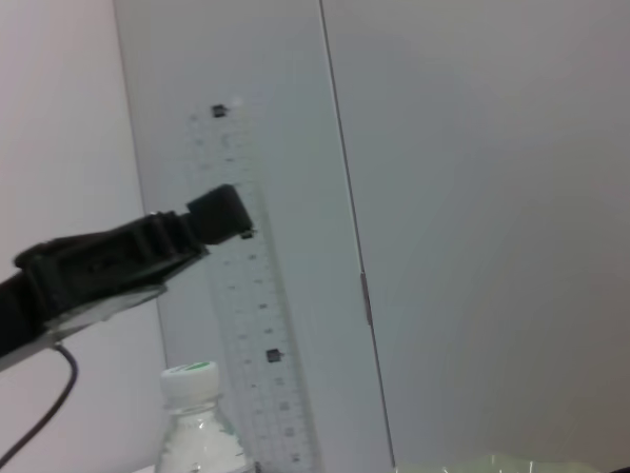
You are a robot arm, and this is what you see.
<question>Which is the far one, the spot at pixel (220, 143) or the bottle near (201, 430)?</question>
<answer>The spot at pixel (220, 143).</answer>
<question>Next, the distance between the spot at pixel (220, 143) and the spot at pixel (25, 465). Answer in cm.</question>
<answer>Approximately 43.5 cm.</answer>
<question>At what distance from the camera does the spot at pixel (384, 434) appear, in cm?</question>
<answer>Approximately 58.0 cm.</answer>
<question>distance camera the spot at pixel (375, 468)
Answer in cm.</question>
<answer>Approximately 59.1 cm.</answer>
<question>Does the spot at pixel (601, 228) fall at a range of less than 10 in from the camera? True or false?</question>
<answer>False.</answer>
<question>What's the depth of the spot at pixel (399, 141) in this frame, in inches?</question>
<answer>Approximately 21.2 in.</answer>
